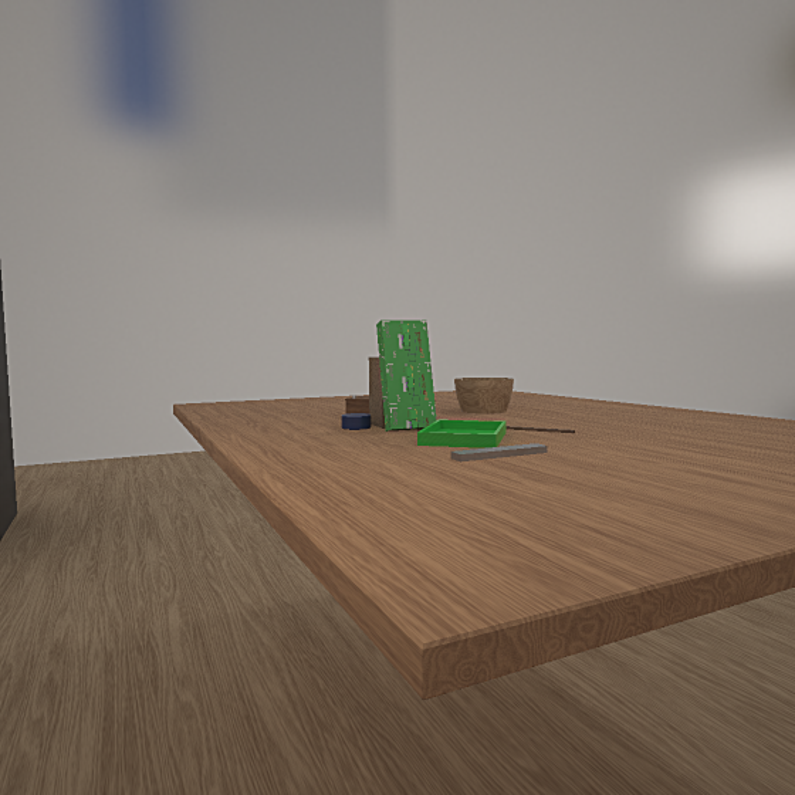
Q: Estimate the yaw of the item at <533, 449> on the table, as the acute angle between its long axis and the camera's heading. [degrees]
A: 66
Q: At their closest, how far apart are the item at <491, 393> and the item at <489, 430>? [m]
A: 0.271
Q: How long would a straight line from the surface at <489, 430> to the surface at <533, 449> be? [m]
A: 0.197
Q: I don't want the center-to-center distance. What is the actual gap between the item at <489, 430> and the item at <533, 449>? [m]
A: 0.037
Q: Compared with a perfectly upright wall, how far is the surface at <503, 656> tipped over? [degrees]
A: 0
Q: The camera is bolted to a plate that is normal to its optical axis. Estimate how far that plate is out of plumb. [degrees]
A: 5
